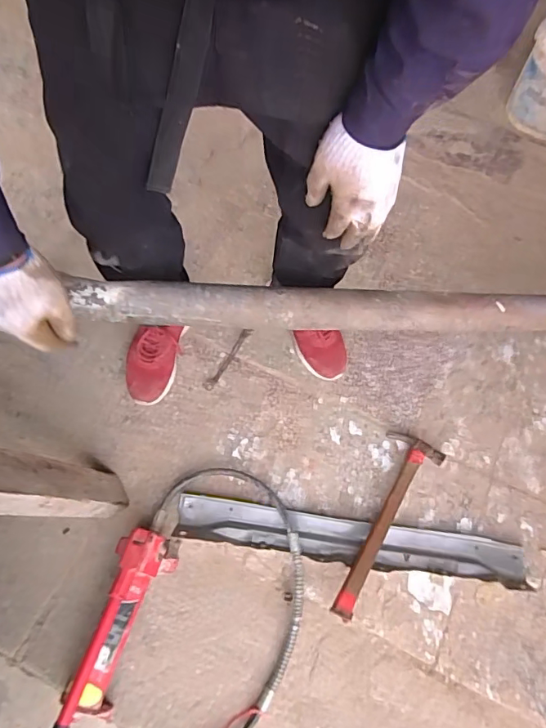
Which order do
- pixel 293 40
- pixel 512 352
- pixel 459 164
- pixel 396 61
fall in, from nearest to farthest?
1. pixel 396 61
2. pixel 293 40
3. pixel 512 352
4. pixel 459 164

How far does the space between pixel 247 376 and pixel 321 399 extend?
0.574 feet

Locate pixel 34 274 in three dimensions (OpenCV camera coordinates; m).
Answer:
(-0.260, -0.098, 0.531)

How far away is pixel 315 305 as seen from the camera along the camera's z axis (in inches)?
32.23

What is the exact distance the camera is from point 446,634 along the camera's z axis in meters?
0.90

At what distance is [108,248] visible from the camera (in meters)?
0.70

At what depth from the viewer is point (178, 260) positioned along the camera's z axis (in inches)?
33.04

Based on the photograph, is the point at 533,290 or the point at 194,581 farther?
the point at 533,290

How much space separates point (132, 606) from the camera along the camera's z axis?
33.13 inches

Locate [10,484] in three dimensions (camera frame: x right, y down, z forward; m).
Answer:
(-0.327, 0.150, 0.606)

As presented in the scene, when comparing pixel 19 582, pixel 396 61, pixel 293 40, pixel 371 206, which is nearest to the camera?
pixel 396 61

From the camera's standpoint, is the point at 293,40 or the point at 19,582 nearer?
the point at 293,40

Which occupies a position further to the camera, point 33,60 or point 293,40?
point 33,60

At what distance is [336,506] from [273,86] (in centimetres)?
76.2

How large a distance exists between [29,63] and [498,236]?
1434 mm

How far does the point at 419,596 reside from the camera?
3.035 feet

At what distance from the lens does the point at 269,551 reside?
0.94 m

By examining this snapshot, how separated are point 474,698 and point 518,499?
0.38 metres

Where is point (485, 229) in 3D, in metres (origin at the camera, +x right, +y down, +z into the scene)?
(0.591, -0.376, 1.332)

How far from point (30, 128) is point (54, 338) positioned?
3.602 ft

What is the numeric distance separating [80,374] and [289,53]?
787 mm

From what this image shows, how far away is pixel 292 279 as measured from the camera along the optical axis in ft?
3.14

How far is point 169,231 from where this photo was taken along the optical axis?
795mm
